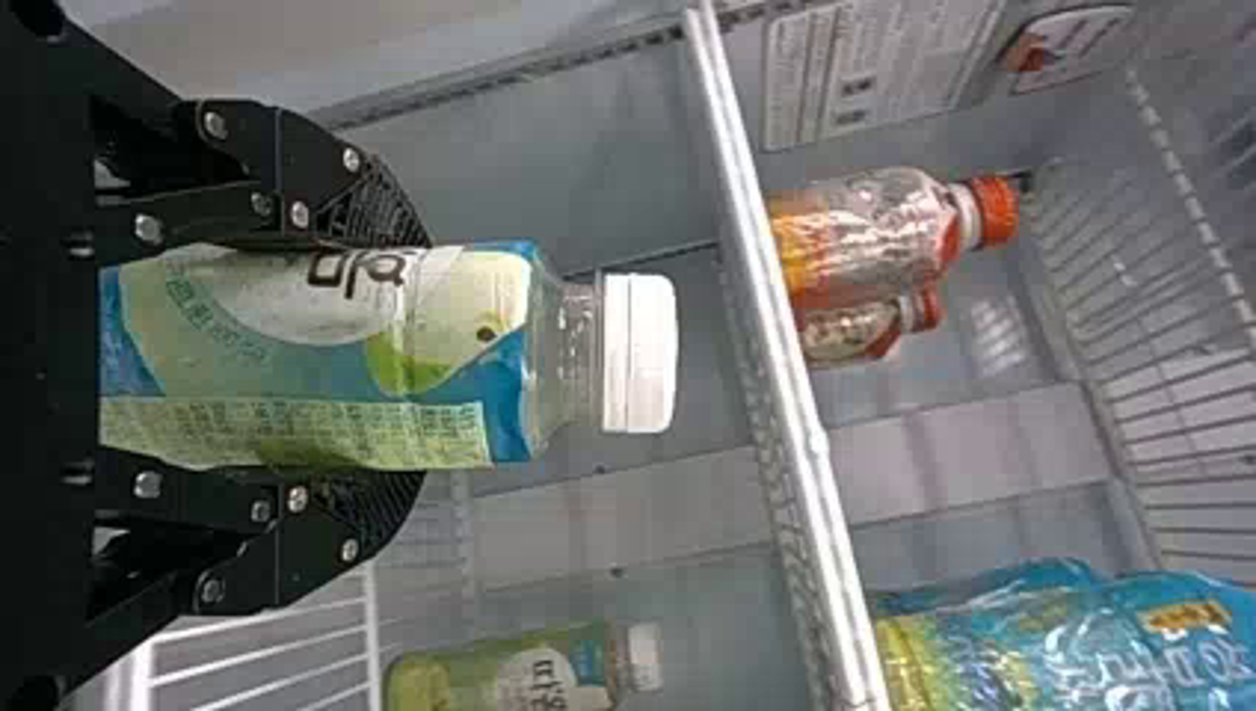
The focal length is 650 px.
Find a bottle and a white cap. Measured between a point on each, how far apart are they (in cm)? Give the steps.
Bottle: pixel (377, 359), depth ≈ 14.1 cm
White cap: pixel (638, 294), depth ≈ 16.0 cm
Offset in the image plane ≈ 6.0 cm
Depth offset = 16.0 − 14.1 = 1.9 cm
Straight-line distance = √(offset in the image plane² + depth offset²) = √(6.0² + 1.9²) = 6.3 cm
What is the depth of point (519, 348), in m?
0.145
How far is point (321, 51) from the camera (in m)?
0.323
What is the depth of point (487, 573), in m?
0.584
